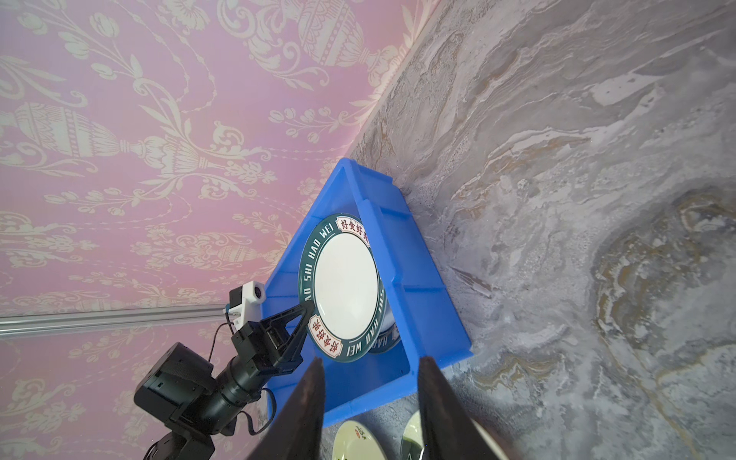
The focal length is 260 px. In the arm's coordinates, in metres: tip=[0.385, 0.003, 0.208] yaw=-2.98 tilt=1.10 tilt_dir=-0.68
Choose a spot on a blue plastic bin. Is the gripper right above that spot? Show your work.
Blue plastic bin: pixel (427, 305)
Spot straight below the gripper: (558, 329)
Offset right in the image ≈ -0.090 m
Offset up in the image ≈ 0.018 m
Image right, in the arm's axes = (cos(yaw), sin(yaw)) = (cos(-2.98), sin(-2.98)) = (-0.987, -0.161)
Image up, in the arm's axes = (-sin(yaw), cos(yaw)) = (0.161, -0.987)
Move = offset right × image right + offset up × image up = -0.090 × (-0.987, -0.161) + 0.018 × (0.161, -0.987) = (0.092, -0.003) m
Goal = tip + move = (0.385, 0.003) + (0.092, -0.003) = (0.477, 0.000) m
Length of the move = √(0.092² + (-0.003)²) = 0.092 m
Lined up (within 0.02 m)? 0.092 ≥ 0.02, so no
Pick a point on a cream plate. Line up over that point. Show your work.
Cream plate: pixel (356, 444)
Spot straight below the gripper: (558, 329)
Offset right in the image ≈ -0.285 m
Offset up in the image ≈ -0.172 m
Image right, in the arm's axes = (cos(yaw), sin(yaw)) = (cos(-2.98), sin(-2.98)) = (-0.987, -0.161)
Image up, in the arm's axes = (-sin(yaw), cos(yaw)) = (0.161, -0.987)
Move = offset right × image right + offset up × image up = -0.285 × (-0.987, -0.161) + (-0.172) × (0.161, -0.987) = (0.254, 0.216) m
Goal = tip + move = (0.385, 0.003) + (0.254, 0.216) = (0.639, 0.219) m
Length of the move = √(0.254² + 0.216²) = 0.333 m
Lined up before moving (within 0.02 m)? 0.333 ≥ 0.02, so no
